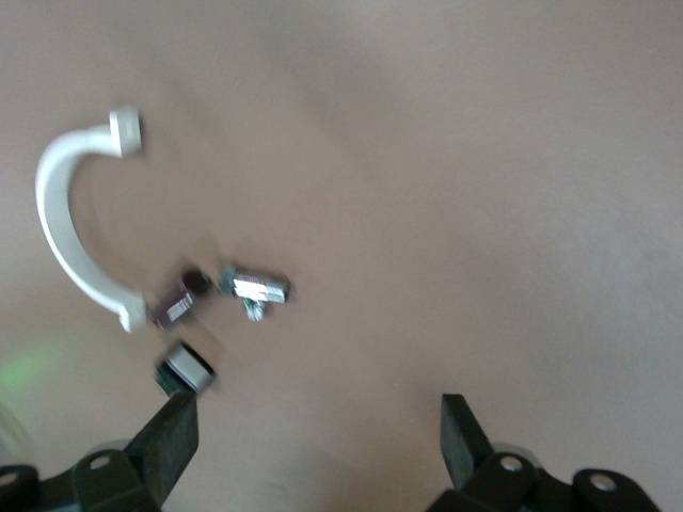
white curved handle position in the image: (64, 219)
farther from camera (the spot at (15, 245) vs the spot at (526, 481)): the spot at (15, 245)
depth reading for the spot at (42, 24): 31.5 centimetres
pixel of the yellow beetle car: not visible
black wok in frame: false
